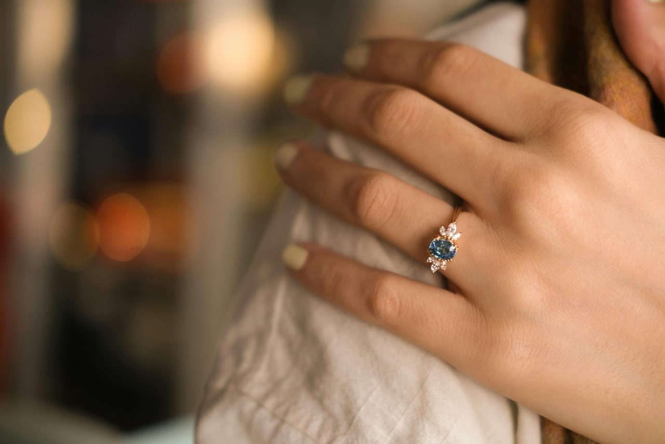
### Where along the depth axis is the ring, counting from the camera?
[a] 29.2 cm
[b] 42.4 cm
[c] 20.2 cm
c

